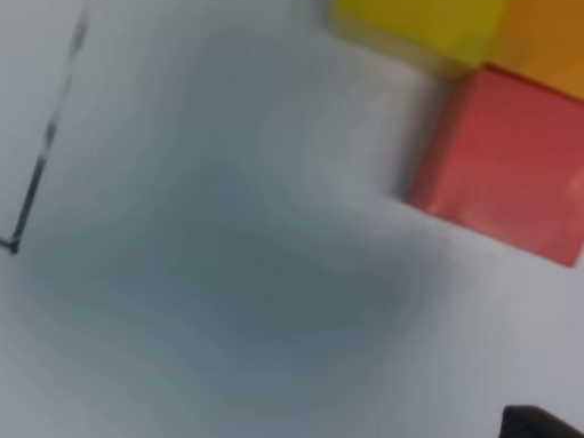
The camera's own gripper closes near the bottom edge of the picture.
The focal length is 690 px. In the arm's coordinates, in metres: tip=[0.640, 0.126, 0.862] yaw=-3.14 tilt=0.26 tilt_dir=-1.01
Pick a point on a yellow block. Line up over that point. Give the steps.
Yellow block: at (436, 25)
Where the gripper would land: (279, 291)
Error right in the image ≈ 0.039 m
Error up in the image ≈ 0.077 m
Image right, in the arm's axes = (cos(yaw), sin(yaw)) = (cos(-3.14), sin(-3.14)) = (-1.000, -0.002)
Image up, in the arm's axes = (-sin(yaw), cos(yaw)) = (0.002, -1.000)
Move = error right × image right + error up × image up = 0.039 × (-1.000, -0.002) + 0.077 × (0.002, -1.000) = (-0.039, -0.077) m
Goal = tip + move = (0.640, 0.126) + (-0.039, -0.077) = (0.601, 0.049) m
Length of the move = √((-0.039)² + (-0.077)²) = 0.086 m
Already lined up (within 0.02 m)? 0.086 ≥ 0.02, so no
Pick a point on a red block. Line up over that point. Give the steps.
Red block: at (501, 174)
Where the gripper would land: (279, 291)
Error right in the image ≈ 0.058 m
Error up in the image ≈ 0.041 m
Image right, in the arm's axes = (cos(yaw), sin(yaw)) = (cos(-3.14), sin(-3.14)) = (-1.000, -0.002)
Image up, in the arm's axes = (-sin(yaw), cos(yaw)) = (0.002, -1.000)
Move = error right × image right + error up × image up = 0.058 × (-1.000, -0.002) + 0.041 × (0.002, -1.000) = (-0.058, -0.041) m
Goal = tip + move = (0.640, 0.126) + (-0.058, -0.041) = (0.582, 0.085) m
Length of the move = √((-0.058)² + (-0.041)²) = 0.071 m
Already lined up (within 0.02 m)? 0.071 ≥ 0.02, so no
